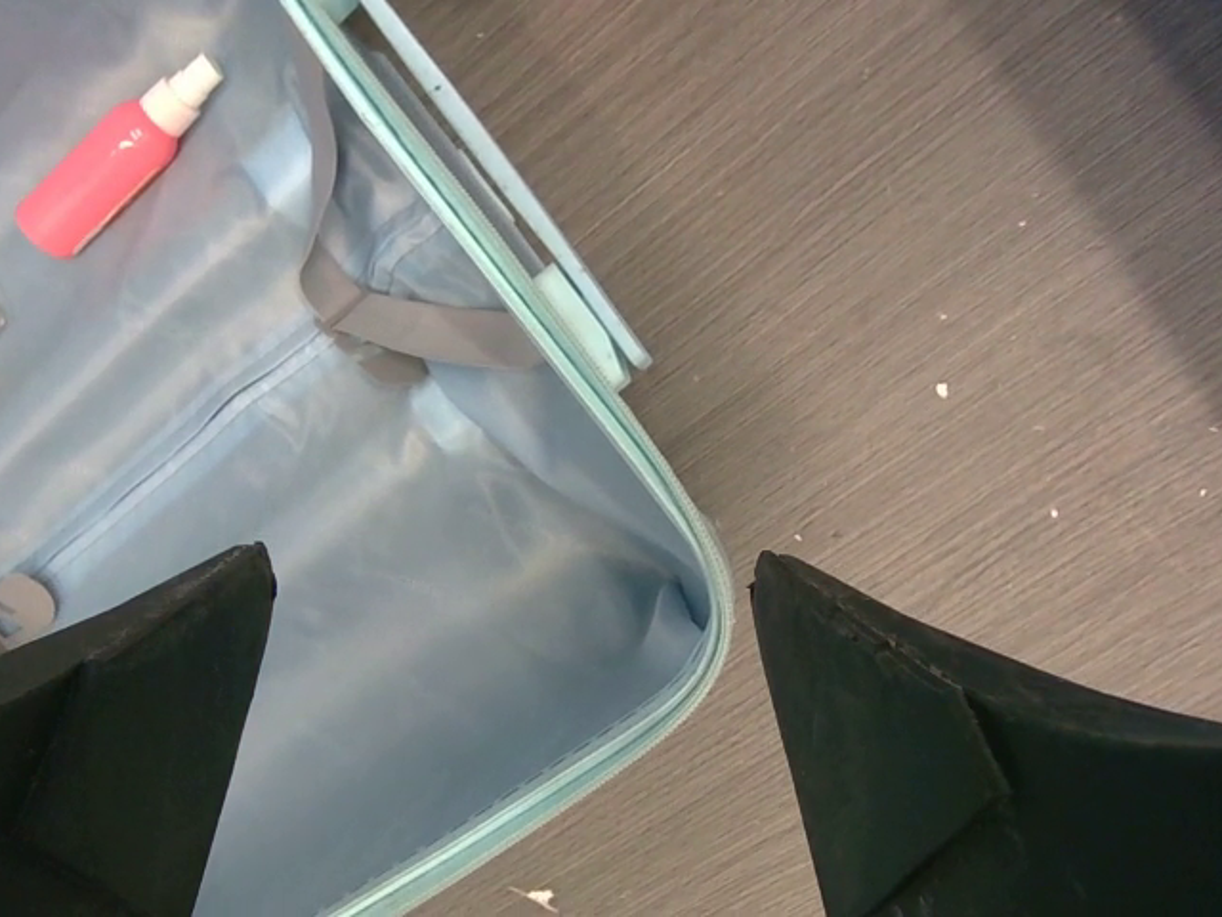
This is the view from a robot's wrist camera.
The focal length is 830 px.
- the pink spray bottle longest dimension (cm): 12.5
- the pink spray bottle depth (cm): 39.3
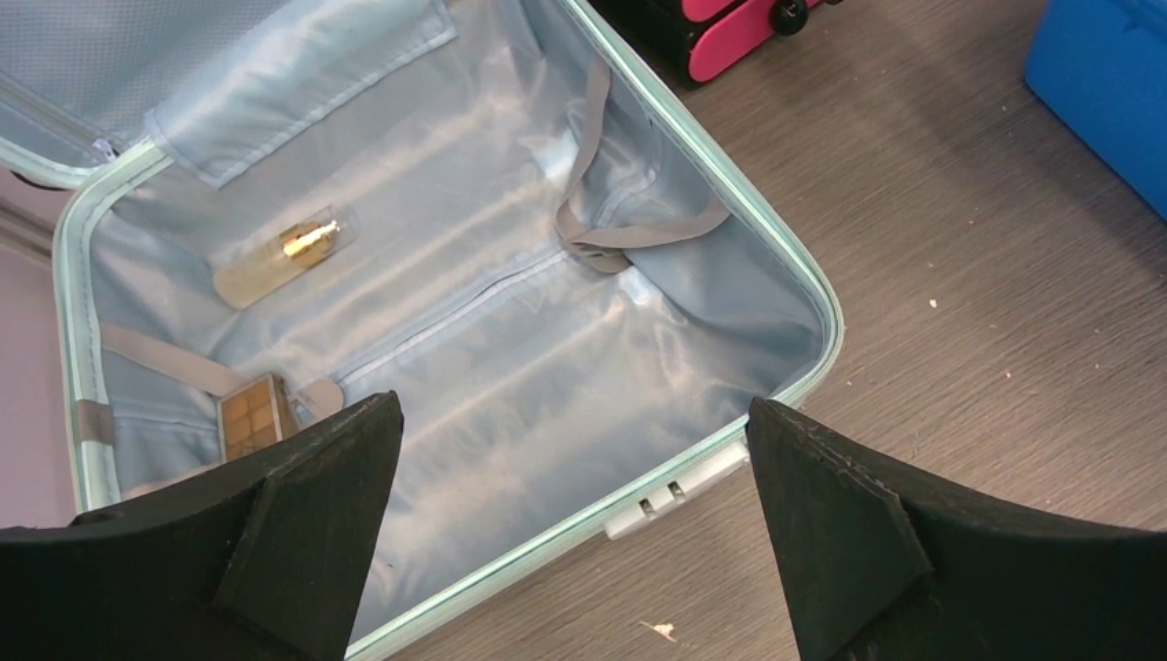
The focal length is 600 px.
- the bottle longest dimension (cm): 12.1
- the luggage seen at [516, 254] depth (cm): 47.3
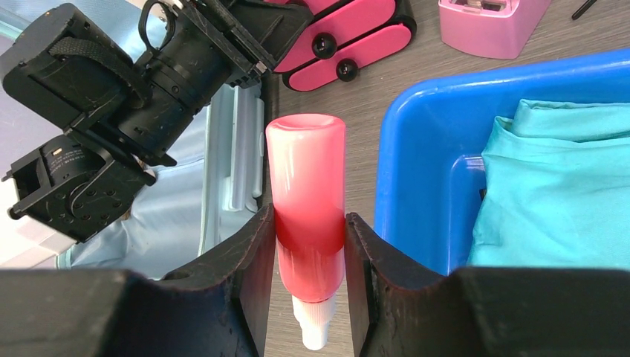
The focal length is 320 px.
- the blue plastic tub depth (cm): 29.0
